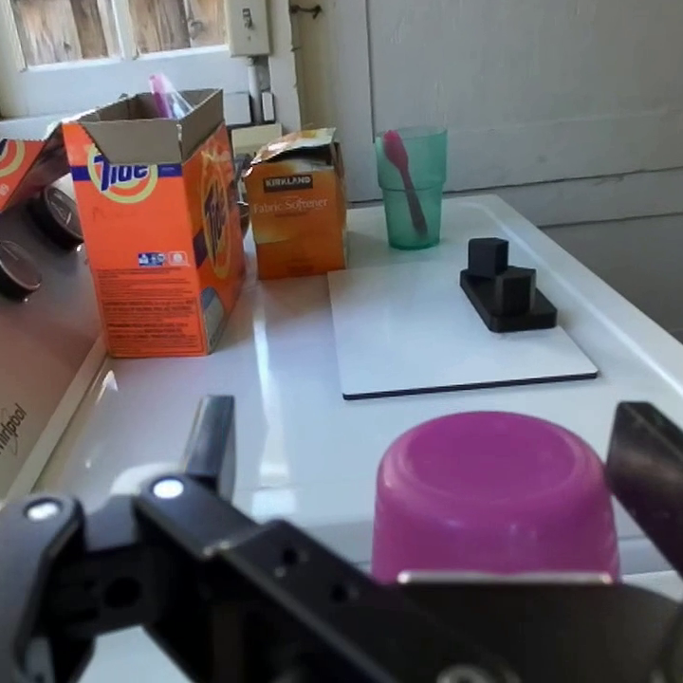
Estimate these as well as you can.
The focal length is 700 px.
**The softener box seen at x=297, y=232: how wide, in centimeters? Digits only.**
11.2

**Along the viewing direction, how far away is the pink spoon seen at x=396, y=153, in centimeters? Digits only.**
83.5

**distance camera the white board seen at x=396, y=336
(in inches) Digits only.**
25.1

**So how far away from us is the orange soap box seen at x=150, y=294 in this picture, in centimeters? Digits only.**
63.5

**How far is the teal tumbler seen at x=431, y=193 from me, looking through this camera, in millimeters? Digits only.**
861

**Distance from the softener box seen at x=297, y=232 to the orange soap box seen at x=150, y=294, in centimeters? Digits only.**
23.6

